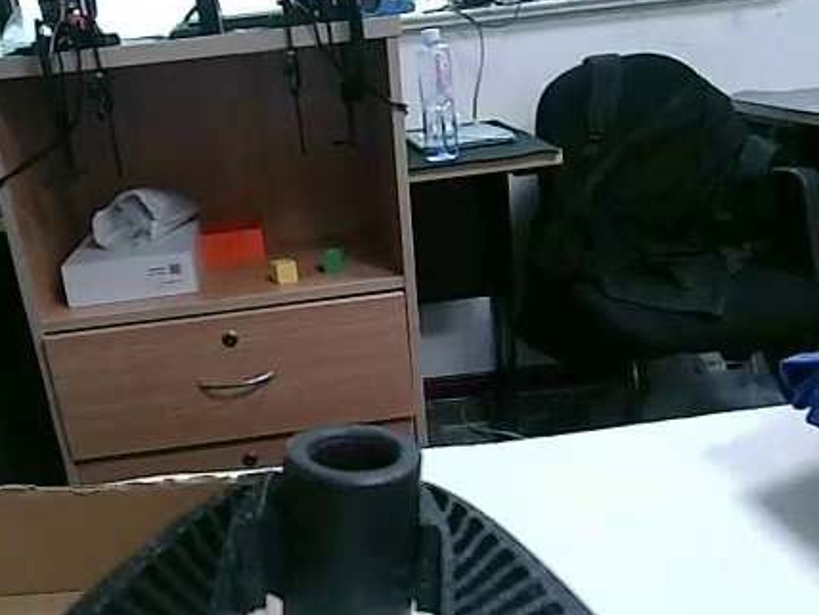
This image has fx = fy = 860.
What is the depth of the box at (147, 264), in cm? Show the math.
True span ≈ 15.3 cm
Opposite edges: (64, 277), (197, 257)
Span in the image = √((197 - 64)² + (277 - 257)²) = 134 px
Distance = focal length × true span / span in the image = 860 × 15.3 / 134 = 98.2 cm
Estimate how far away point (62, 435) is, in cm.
100.4
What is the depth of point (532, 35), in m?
1.528
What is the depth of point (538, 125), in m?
1.494
